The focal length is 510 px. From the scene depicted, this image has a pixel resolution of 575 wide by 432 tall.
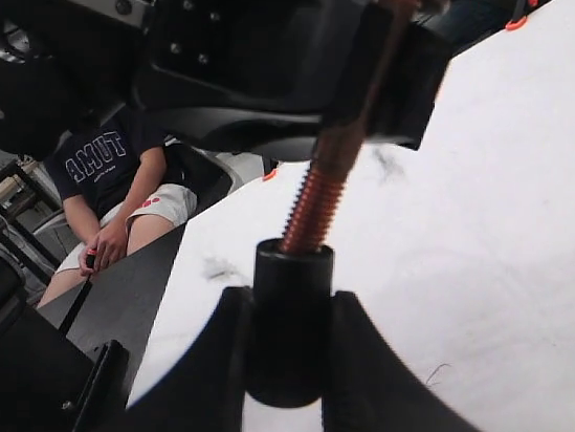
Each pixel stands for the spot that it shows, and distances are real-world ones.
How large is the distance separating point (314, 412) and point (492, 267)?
0.134 metres

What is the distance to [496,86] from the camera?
1.542 ft

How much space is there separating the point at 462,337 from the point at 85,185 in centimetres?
163.0

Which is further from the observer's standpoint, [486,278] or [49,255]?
[49,255]

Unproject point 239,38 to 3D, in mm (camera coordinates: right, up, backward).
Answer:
(-10, 37, -106)

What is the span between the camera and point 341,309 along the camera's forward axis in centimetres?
11.3

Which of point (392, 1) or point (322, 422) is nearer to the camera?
point (392, 1)

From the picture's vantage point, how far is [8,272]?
45.2cm

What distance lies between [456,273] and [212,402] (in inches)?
10.56

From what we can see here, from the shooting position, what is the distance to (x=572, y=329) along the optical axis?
9.67 inches

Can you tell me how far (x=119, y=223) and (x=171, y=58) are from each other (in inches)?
56.97

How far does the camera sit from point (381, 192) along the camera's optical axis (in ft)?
1.473

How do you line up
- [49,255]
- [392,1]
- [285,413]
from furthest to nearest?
[49,255], [285,413], [392,1]

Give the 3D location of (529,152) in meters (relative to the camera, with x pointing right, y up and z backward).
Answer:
(0.172, 0.045, -0.367)

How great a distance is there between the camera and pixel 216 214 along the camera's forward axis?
2.131 feet

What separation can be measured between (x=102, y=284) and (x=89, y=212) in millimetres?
1105

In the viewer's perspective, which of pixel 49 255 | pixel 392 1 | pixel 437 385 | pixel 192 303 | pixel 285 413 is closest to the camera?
pixel 392 1

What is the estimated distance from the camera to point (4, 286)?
441 mm

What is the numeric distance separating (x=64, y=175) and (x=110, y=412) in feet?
4.726

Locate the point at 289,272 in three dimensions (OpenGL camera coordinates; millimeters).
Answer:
(0, -12, -111)

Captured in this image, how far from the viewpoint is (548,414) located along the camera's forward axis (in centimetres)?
22.3

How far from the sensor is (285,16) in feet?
0.329

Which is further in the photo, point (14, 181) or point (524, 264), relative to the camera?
point (14, 181)
